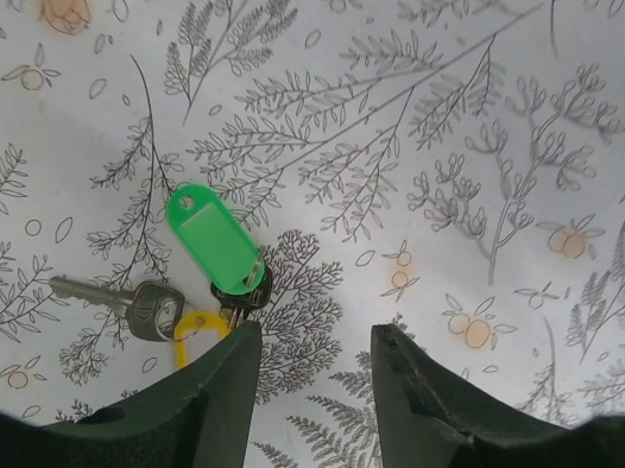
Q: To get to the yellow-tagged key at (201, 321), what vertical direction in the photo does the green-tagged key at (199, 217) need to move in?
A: Down.
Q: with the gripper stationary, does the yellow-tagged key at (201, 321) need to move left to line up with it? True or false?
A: False.
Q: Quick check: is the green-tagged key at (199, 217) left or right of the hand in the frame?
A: Left.
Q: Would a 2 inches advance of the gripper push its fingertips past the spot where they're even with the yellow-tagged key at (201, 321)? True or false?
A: True.
